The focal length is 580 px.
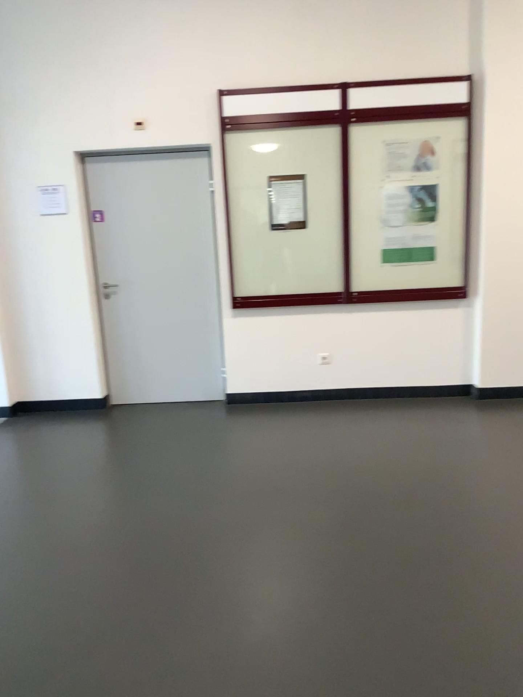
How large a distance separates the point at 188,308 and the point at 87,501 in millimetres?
1986

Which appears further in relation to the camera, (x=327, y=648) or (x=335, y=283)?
(x=335, y=283)

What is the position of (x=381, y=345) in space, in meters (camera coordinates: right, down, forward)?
(0.95, -0.01, 4.62)

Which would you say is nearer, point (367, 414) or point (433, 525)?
point (433, 525)

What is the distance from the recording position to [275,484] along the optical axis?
322cm

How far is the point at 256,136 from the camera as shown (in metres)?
4.30

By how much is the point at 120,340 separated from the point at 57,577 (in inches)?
101

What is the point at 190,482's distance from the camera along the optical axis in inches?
130

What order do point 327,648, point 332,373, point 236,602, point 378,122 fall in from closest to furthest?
point 327,648 → point 236,602 → point 378,122 → point 332,373

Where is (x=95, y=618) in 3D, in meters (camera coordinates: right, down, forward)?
(-0.63, 1.02, 2.18)

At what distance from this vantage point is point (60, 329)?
4656 millimetres

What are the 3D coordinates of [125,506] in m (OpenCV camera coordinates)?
(-0.72, 0.84, 3.05)

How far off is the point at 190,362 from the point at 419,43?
294 cm

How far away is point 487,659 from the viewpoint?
189 centimetres

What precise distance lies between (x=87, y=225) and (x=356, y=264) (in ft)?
7.02

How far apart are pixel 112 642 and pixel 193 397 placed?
289cm

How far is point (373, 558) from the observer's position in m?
2.46

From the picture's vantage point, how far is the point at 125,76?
425 cm

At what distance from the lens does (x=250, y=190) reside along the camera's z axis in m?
4.38

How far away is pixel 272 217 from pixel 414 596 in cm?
297

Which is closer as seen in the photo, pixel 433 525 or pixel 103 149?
pixel 433 525

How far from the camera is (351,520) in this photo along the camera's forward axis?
2791mm

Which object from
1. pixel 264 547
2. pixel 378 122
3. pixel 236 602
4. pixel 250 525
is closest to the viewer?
pixel 236 602
